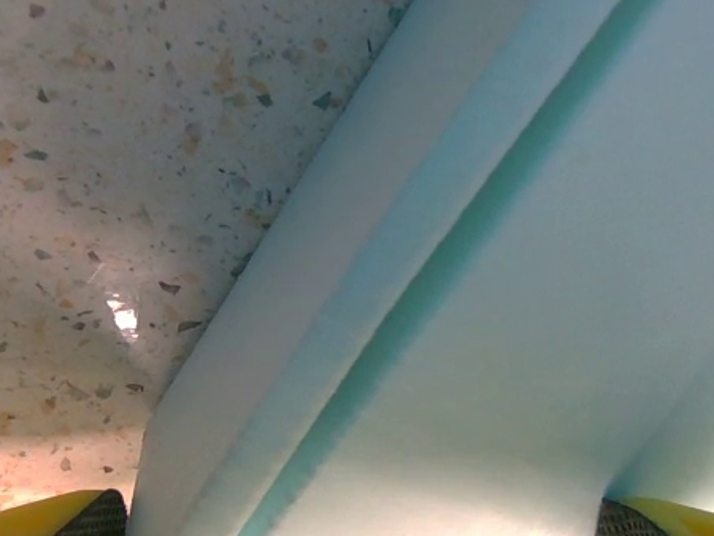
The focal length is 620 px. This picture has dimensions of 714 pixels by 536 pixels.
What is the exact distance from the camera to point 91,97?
8.3 centimetres

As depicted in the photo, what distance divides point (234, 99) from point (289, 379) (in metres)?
0.043

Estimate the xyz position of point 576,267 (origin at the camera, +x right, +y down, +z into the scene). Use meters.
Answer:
(0.025, 0.000, 0.071)

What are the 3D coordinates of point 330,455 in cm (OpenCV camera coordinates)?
(-0.3, 2.3, 7.5)

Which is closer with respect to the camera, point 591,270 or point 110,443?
point 591,270

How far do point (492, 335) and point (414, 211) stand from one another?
2.2cm

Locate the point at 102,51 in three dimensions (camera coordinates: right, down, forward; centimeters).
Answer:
(-3.3, -2.8, 8.1)

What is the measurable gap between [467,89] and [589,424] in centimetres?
4.9

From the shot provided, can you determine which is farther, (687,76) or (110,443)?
(110,443)

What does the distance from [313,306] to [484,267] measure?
20 millimetres

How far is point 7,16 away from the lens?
0.251 feet

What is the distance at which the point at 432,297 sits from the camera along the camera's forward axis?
0.070 meters

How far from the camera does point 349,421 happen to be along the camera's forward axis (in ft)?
0.243

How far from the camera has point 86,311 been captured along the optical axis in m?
0.095

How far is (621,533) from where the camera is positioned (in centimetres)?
8.5

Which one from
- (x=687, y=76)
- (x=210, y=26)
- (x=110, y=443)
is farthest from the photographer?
(x=110, y=443)

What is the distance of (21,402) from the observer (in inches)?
3.87

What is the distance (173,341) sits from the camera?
10.1cm

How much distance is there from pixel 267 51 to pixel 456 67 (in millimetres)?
34

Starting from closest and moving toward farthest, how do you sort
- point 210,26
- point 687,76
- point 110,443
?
point 687,76, point 210,26, point 110,443

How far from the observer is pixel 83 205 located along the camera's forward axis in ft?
0.290

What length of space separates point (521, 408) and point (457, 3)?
0.050 meters

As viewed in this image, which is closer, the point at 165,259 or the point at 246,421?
the point at 246,421
